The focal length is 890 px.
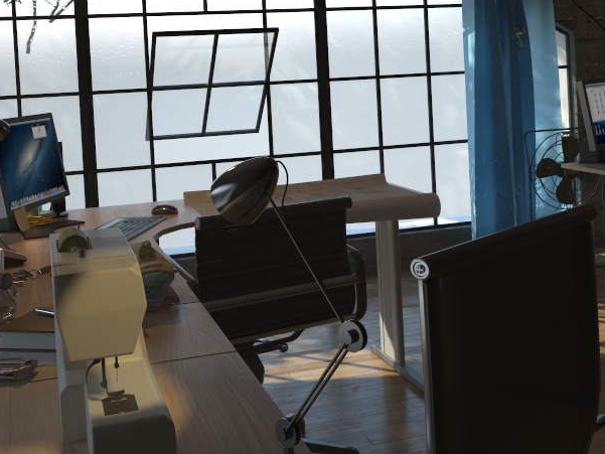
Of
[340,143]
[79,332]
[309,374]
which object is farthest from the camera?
[340,143]

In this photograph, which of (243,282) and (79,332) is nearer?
(79,332)

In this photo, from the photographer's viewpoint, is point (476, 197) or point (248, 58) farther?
point (248, 58)

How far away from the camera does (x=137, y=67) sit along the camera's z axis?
18615 millimetres

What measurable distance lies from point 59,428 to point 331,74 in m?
15.9

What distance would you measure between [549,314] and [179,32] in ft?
11.9

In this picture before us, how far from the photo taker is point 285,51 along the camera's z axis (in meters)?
17.5

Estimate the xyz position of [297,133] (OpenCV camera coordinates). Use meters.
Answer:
(-0.10, -1.76, 16.78)

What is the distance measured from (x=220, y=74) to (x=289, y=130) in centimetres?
193

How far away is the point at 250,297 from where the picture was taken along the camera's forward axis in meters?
2.52

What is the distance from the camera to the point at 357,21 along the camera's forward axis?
1717 centimetres

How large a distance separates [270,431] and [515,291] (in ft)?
1.30

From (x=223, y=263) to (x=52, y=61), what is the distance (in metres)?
17.8

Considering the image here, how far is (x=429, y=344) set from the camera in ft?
3.56

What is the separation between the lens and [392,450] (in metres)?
3.00

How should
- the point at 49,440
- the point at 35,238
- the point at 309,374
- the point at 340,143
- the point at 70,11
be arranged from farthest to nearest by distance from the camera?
the point at 70,11
the point at 340,143
the point at 309,374
the point at 35,238
the point at 49,440

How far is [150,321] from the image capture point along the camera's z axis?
1.90 meters

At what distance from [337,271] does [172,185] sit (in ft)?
49.6

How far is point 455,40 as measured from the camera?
53.0 feet

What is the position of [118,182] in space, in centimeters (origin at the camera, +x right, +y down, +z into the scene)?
(-361, -88, 1763)

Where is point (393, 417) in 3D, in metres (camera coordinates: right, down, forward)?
(0.32, 0.66, 3.26)

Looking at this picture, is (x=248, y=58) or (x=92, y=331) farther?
(x=248, y=58)

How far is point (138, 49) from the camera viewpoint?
1873 centimetres
